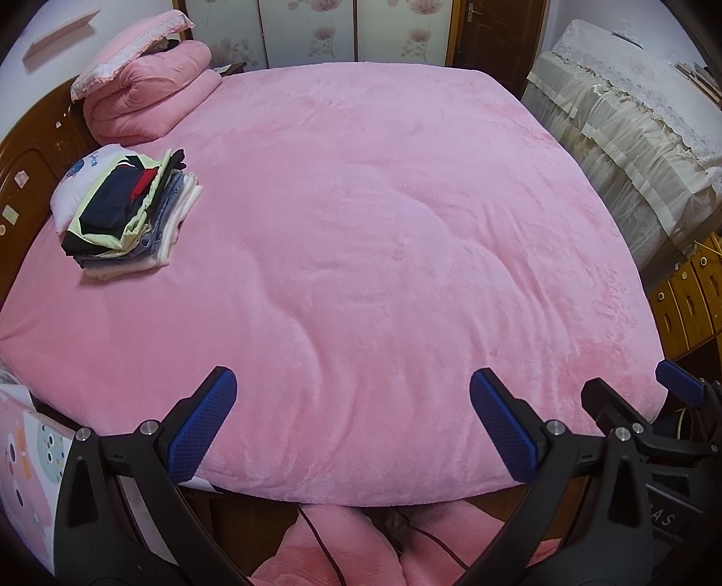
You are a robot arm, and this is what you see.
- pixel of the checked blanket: No checked blanket visible.
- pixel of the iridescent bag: No iridescent bag in view.
